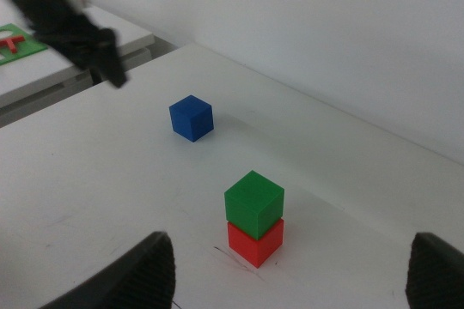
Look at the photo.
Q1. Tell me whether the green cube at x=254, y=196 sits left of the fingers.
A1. yes

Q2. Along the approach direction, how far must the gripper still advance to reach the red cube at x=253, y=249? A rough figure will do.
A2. 31 cm

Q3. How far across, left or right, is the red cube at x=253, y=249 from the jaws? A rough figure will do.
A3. left 3 cm

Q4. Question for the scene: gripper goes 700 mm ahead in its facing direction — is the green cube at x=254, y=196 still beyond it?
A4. no

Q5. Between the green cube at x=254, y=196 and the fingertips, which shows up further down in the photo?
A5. the fingertips

